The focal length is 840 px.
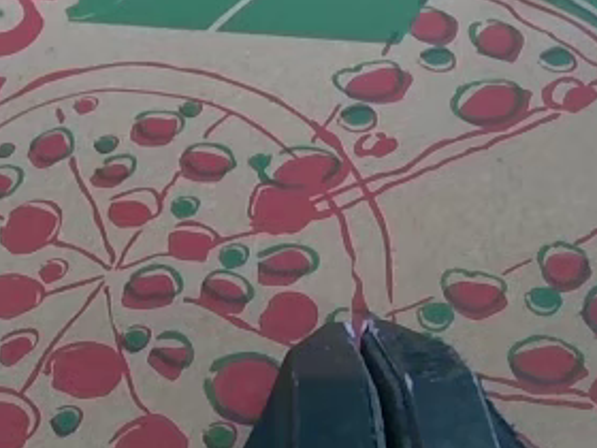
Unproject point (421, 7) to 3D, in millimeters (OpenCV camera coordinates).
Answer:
(22, -39, 156)

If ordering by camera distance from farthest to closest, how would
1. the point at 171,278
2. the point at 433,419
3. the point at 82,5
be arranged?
the point at 82,5, the point at 171,278, the point at 433,419

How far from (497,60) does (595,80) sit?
16mm

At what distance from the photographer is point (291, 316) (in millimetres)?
111

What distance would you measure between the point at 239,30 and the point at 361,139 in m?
0.035

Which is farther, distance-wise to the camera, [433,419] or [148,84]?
[148,84]

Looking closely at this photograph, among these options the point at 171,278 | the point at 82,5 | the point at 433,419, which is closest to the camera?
the point at 433,419

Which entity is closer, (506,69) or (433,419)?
(433,419)

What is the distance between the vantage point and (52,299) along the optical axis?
0.382 ft

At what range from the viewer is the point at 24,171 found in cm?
13.5

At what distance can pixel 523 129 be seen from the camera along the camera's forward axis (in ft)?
0.437

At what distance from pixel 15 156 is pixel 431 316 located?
7.2cm

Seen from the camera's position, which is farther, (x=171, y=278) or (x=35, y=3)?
(x=35, y=3)

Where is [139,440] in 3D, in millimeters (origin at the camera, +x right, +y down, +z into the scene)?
(-19, 26, 100)

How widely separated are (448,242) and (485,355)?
1.8 cm

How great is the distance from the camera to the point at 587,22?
148 mm

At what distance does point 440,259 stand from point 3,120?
78 millimetres

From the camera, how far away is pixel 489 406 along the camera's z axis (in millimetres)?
73

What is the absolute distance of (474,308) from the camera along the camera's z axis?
113 mm

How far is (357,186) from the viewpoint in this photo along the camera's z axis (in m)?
0.127

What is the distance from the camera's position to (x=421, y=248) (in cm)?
11.9

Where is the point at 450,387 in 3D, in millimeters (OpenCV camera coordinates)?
(13, 14, 73)

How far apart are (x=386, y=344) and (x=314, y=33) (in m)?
0.084
